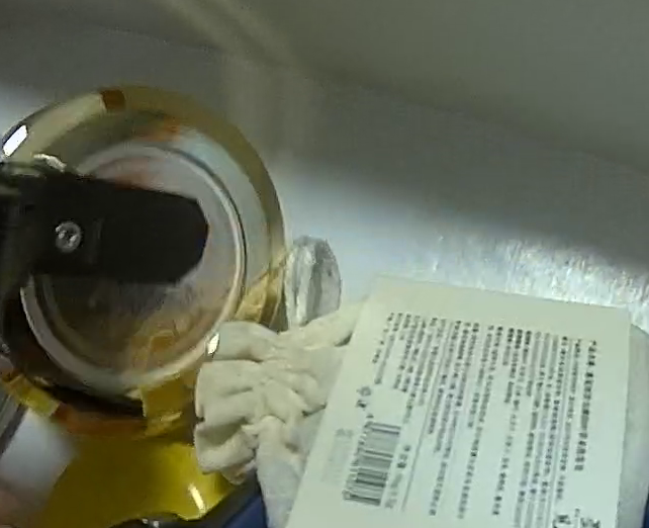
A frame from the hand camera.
Input: Who is nearer to the camera, the surface at (247, 394) or the surface at (224, 10)?
Output: surface at (247, 394)
Input: For this image, determine the depth of the surface at (308, 164). I need it in centimetres.
Output: 19.9
Input: how far away is the surface at (224, 10) from the surface at (247, 394)
I need it in centimetres.
Output: 10.3
Input: Is the surface at (134, 19) more in the foreground than the surface at (77, 345)? (Y/N)
Output: N
Input: What's the camera depth reading for the surface at (88, 527)? I need it in centimetres.
Output: 16.4
Input: What distance separates the surface at (308, 164) from the surface at (134, 19)? I need it in centimetres.
Output: 7.2
Input: Under 8 cm from the camera, the surface at (179, 180)? (Y/N)
Output: N
Input: Next, the distance between the surface at (88, 527) and the surface at (179, 180). I need it in centimetres.
Output: 8.3
